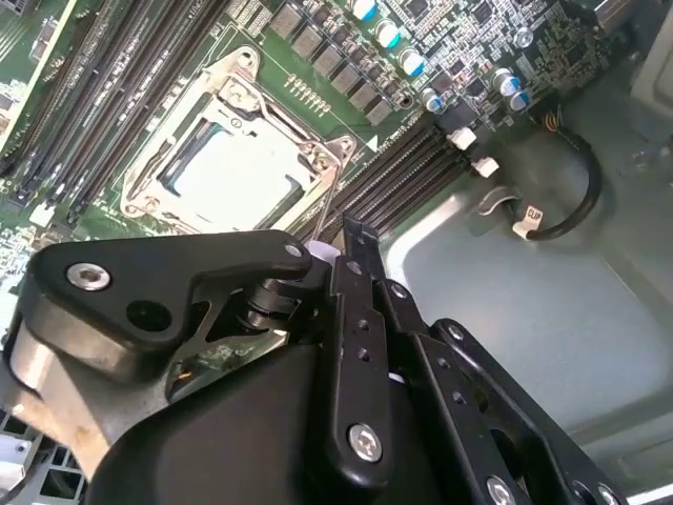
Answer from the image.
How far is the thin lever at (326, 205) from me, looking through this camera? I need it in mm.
I'd say 210 millimeters.
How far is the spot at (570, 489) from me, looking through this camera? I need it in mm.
I'd say 75 millimeters.
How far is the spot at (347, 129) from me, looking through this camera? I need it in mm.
I'd say 187 millimeters.
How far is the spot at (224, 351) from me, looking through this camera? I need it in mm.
I'd say 288 millimeters.
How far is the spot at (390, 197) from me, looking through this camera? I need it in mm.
I'd say 212 millimeters.
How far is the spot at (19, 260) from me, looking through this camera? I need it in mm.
I'd say 217 millimeters.
